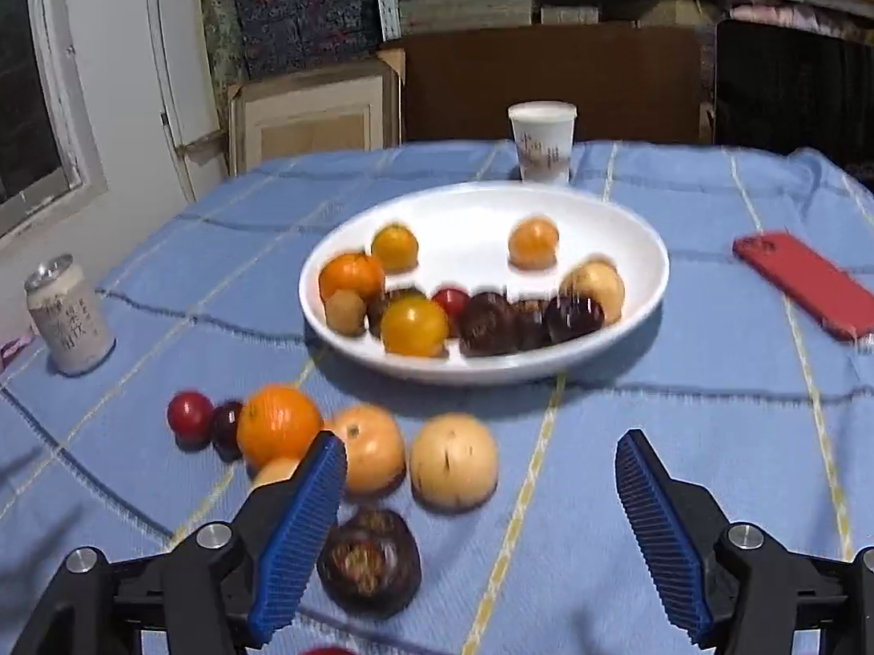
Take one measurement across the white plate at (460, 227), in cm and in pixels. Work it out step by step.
Actual span ~ 24.3 cm
Opposite edges: (299, 287), (667, 279)
Span in the image = sqrt((667 - 299)**2 + (287 - 279)**2) = 368 px
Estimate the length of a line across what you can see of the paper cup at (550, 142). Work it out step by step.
Actual span ~ 6.0 cm
Opposite edges: (515, 142), (572, 142)
Span in the image = 572 - 515 = 57 px
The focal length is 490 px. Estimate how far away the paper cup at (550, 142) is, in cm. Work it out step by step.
Depth = focal length * actual span / span in the image = 490 * 6.0 / 57 = 51.6 cm
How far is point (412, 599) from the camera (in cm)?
17.7
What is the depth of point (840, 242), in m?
0.376
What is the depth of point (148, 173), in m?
1.229
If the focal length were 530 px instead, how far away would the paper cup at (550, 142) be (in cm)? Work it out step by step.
Depth = focal length * actual span / span in the image = 530 * 6.0 / 57 = 55.8 cm
